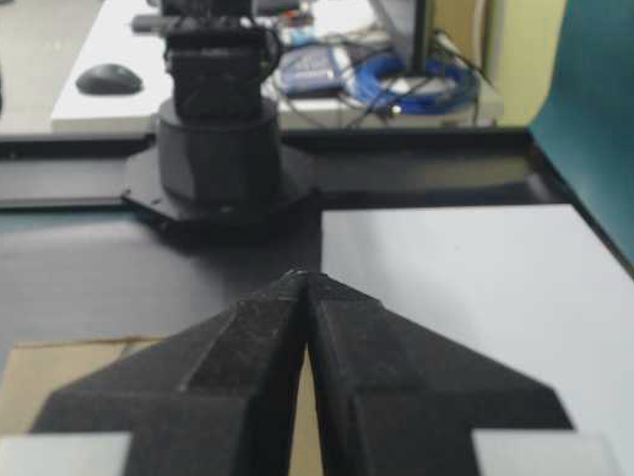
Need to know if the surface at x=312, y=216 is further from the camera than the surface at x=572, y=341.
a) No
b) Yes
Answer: b) Yes
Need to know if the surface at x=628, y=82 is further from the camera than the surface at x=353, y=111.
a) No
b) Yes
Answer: a) No
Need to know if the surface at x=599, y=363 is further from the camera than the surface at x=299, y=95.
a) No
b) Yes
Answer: a) No
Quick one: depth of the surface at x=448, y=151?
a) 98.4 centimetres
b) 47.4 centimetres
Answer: a) 98.4 centimetres
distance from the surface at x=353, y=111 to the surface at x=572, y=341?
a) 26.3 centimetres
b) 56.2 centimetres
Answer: b) 56.2 centimetres
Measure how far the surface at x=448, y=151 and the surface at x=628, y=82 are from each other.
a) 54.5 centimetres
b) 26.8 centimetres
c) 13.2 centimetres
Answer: b) 26.8 centimetres
